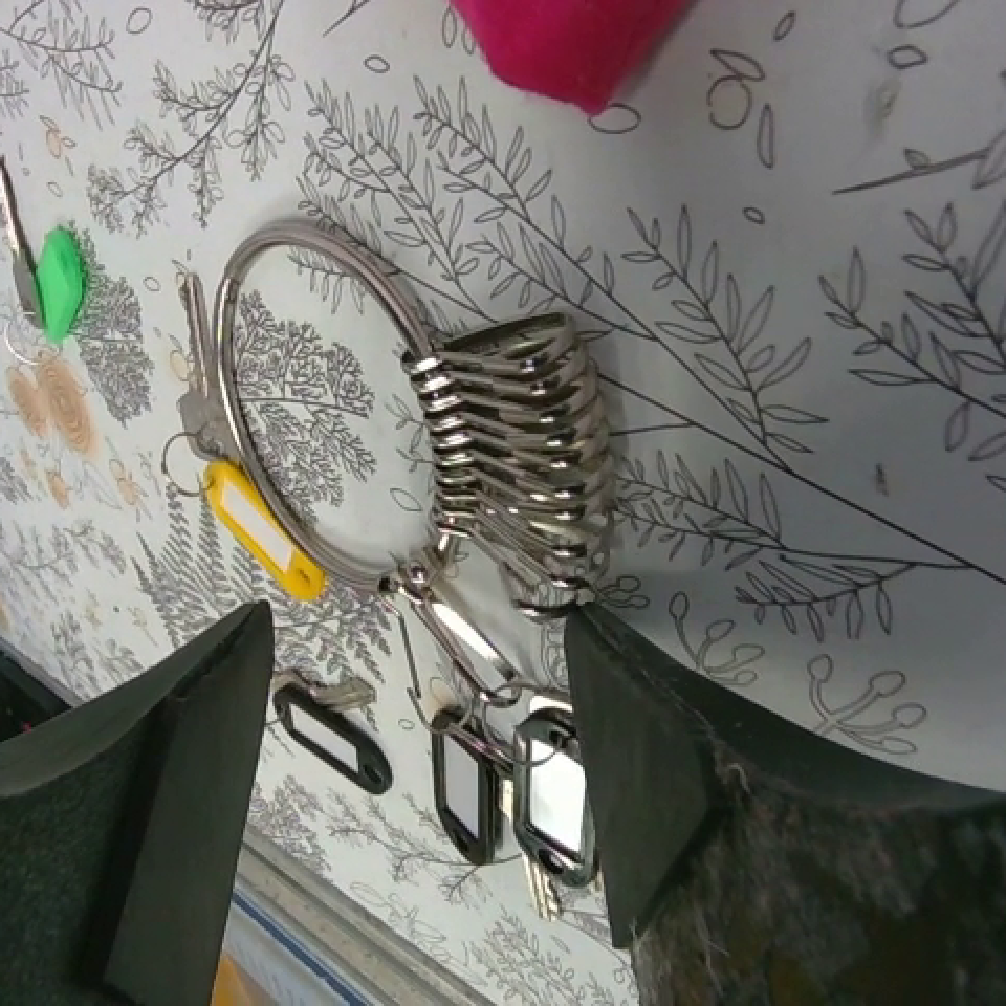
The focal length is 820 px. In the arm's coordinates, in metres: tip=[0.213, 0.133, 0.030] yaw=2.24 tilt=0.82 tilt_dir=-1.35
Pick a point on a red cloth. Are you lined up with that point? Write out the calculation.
Red cloth: at (569, 51)
Where the gripper would land if lowered vertically: (493, 568)
Error right in the image ≈ 0.017 m
Error up in the image ≈ 0.090 m
Image right, in the arm's axes = (cos(yaw), sin(yaw)) = (cos(2.24), sin(2.24)) = (-0.620, 0.784)
Image up, in the arm's axes = (-sin(yaw), cos(yaw)) = (-0.784, -0.620)
Move = error right × image right + error up × image up = 0.017 × (-0.620, 0.784) + 0.090 × (-0.784, -0.620) = (-0.081, -0.042) m
Target = tip + move = (0.213, 0.133) + (-0.081, -0.042) = (0.132, 0.091) m
Length of the move = √((-0.081)² + (-0.042)²) = 0.091 m
Lined up (within 0.02 m)? 0.091 ≥ 0.02, so no
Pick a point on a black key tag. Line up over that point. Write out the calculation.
Black key tag: at (317, 728)
Where the gripper would land if lowered vertically: (493, 568)
Error right in the image ≈ -0.065 m
Error up in the image ≈ -0.092 m
Image right, in the arm's axes = (cos(yaw), sin(yaw)) = (cos(2.24), sin(2.24)) = (-0.620, 0.784)
Image up, in the arm's axes = (-sin(yaw), cos(yaw)) = (-0.784, -0.620)
Move = error right × image right + error up × image up = -0.065 × (-0.620, 0.784) + (-0.092) × (-0.784, -0.620) = (0.112, 0.006) m
Target = tip + move = (0.213, 0.133) + (0.112, 0.006) = (0.325, 0.139) m
Length of the move = √(0.112² + 0.006²) = 0.112 m
Already lined up (within 0.02 m)? 0.112 ≥ 0.02, so no
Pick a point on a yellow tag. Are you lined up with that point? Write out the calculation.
Yellow tag: at (233, 497)
Where the gripper would land if lowered vertically: (493, 568)
Error right in the image ≈ -0.091 m
Error up in the image ≈ -0.021 m, ignoring height (the point only appears above the landing spot because of the viewpoint)
Image right, in the arm's axes = (cos(yaw), sin(yaw)) = (cos(2.24), sin(2.24)) = (-0.620, 0.784)
Image up, in the arm's axes = (-sin(yaw), cos(yaw)) = (-0.784, -0.620)
Move = error right × image right + error up × image up = -0.091 × (-0.620, 0.784) + (-0.021) × (-0.784, -0.620) = (0.073, -0.058) m
Target = tip + move = (0.213, 0.133) + (0.073, -0.058) = (0.286, 0.075) m
Length of the move = √(0.073² + (-0.058)²) = 0.093 m
Lined up (within 0.02 m)? 0.093 ≥ 0.02, so no
